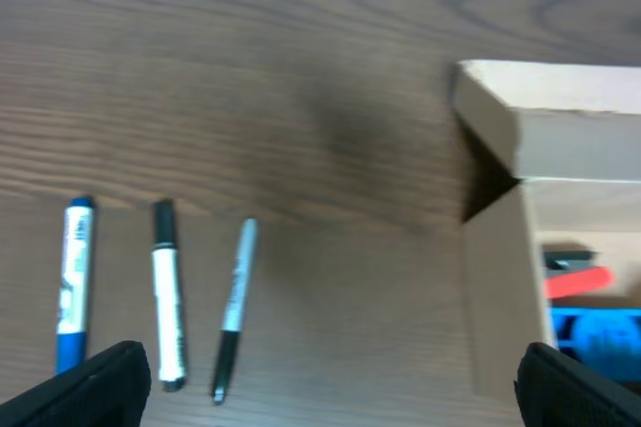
Operator: What is the distance that the fingertips are from the blue-capped marker at (78,215)? (in millimeters)
Robot: Approximately 282 millimetres
Operator: Am I to the right of the box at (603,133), meaning I should slide left? Return a boolean.
Robot: False
Operator: In this image, how far are the gripper's fingertips from the white marker at (163,253)? (in millimeters)
Robot: Approximately 238 millimetres
Operator: What's the approach distance from the fingertips to the box? (in millimeters)
Robot: Approximately 241 millimetres
